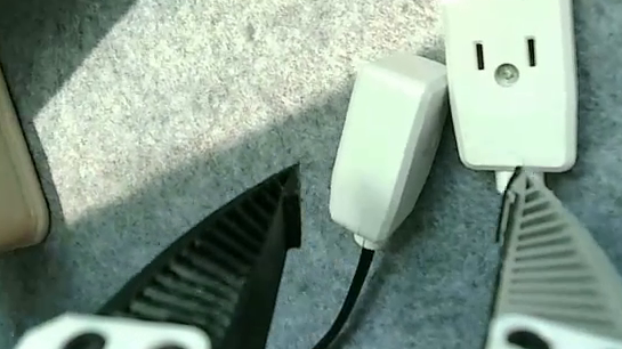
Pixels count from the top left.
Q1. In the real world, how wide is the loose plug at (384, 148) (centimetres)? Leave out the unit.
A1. 2.8

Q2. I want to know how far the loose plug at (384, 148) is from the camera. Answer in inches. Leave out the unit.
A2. 5.6

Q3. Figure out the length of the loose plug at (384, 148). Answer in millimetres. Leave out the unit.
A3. 59

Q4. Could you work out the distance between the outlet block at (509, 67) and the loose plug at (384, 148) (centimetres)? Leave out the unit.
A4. 3.9

